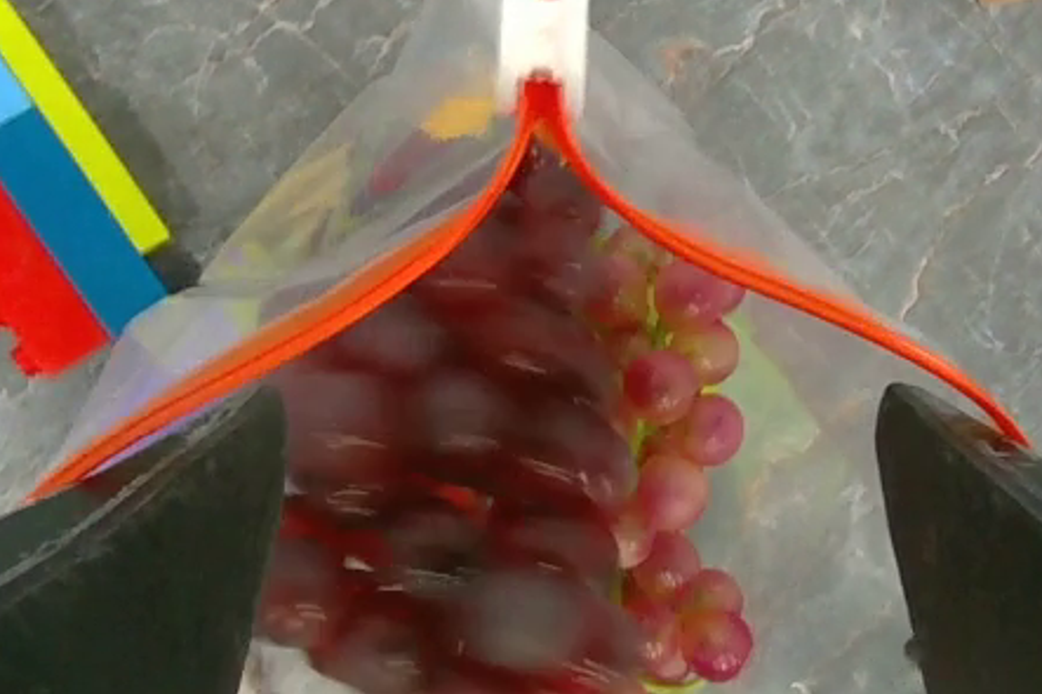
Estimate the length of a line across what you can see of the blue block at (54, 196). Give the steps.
Real span: about 6.1 cm
Opposite edges: (2, 123), (137, 313)
Apparent span = sqrt((137 - 2)^2 + (313 - 123)^2) = 233 px
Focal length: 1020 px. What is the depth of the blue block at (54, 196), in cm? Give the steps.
Depth = focal length * real span / apparent span = 1020 * 6.1 / 233 = 26.7 cm
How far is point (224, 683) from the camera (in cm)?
12.2
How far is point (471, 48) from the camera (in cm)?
34.5
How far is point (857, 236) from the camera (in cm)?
39.8
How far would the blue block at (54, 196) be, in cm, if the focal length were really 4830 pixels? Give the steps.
Depth = focal length * real span / apparent span = 4830 * 6.1 / 233 = 126.5 cm
